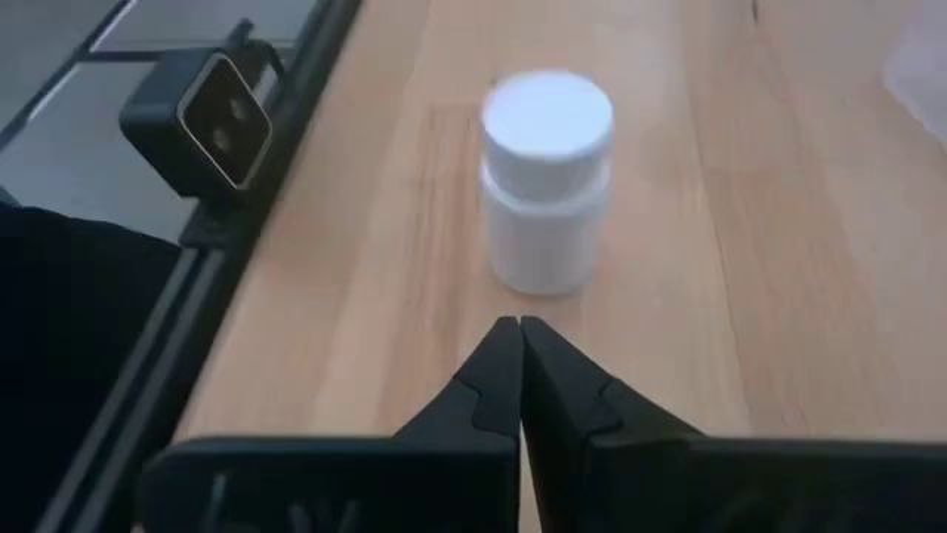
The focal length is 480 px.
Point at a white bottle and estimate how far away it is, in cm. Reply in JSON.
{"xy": [548, 108], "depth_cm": 12.9}
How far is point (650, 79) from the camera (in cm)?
23.9
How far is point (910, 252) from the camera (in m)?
0.173
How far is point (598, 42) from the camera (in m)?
0.261
